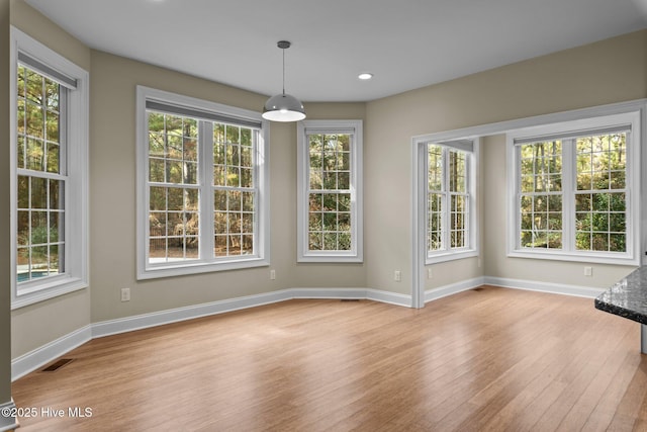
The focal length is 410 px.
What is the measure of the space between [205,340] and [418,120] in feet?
11.8

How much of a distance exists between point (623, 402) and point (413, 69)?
11.5 ft

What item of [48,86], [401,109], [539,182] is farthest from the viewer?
[539,182]

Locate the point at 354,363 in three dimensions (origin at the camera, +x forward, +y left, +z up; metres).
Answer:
(3.34, -0.25, -1.19)

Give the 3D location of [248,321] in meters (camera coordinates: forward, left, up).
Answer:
(4.66, 0.85, -1.19)

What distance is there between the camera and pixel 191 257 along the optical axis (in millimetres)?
4898

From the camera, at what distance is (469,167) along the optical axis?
6.98 meters

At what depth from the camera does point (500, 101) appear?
4461 mm

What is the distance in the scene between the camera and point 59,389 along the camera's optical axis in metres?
2.87

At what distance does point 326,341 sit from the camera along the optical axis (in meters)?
3.92

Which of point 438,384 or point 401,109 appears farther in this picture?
point 401,109

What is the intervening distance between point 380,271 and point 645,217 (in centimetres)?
305

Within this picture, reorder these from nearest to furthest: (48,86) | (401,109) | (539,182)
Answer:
1. (48,86)
2. (401,109)
3. (539,182)

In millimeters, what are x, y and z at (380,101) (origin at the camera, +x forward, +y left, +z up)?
(5676, -786, 1572)

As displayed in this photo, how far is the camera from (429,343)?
12.7 ft

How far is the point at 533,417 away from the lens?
2447 millimetres

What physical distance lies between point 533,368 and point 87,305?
13.1 feet

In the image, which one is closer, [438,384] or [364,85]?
[438,384]

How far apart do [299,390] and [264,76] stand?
3.41 meters

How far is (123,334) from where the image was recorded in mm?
4160

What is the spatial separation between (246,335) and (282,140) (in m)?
2.74

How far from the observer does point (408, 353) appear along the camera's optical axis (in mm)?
3594

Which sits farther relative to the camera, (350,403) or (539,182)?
(539,182)
